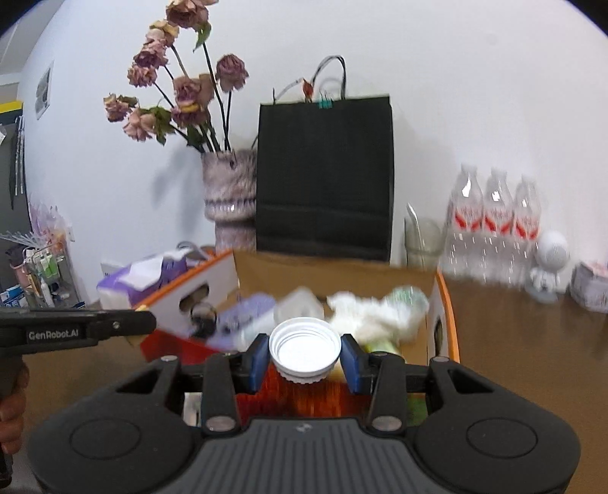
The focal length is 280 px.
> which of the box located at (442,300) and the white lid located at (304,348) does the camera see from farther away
The box sits farther back.
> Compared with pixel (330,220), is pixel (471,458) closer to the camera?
yes
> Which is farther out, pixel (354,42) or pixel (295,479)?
Pixel (354,42) sits farther back.
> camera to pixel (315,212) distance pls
0.500 m or so.
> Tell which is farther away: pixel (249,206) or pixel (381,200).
It's pixel (249,206).
